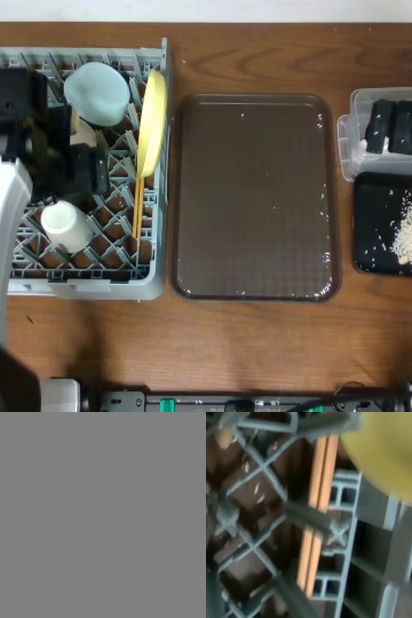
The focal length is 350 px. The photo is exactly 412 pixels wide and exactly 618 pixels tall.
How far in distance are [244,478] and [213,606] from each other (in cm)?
8.5

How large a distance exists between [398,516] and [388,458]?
0.039 meters

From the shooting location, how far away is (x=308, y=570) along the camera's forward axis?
25.0cm

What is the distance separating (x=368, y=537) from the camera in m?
0.253

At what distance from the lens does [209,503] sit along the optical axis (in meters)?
0.229

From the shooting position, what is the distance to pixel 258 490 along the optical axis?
0.247 metres

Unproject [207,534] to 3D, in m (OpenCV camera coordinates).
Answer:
(-0.072, 0.013, 0.242)

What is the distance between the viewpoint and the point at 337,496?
25.2 cm

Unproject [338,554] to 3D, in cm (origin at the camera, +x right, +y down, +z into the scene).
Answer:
(2.0, 2.9, 26.4)

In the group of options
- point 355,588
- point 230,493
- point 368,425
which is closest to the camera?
point 368,425

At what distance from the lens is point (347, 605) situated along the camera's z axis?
0.260 meters

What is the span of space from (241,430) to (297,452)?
4.3cm

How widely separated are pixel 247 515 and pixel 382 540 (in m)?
0.090

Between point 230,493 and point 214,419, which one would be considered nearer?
point 214,419

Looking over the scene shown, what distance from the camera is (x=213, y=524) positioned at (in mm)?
242

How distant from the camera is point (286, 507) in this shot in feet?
0.787

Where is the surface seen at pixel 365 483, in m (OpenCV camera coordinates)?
(0.036, -0.021, 0.250)

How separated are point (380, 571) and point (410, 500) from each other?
7.0 centimetres

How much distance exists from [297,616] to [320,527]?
0.056m

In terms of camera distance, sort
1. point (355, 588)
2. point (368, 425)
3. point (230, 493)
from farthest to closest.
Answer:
point (355, 588), point (230, 493), point (368, 425)

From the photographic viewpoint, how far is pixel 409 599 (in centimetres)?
20.1

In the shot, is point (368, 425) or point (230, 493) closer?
point (368, 425)

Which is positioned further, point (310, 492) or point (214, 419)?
point (310, 492)
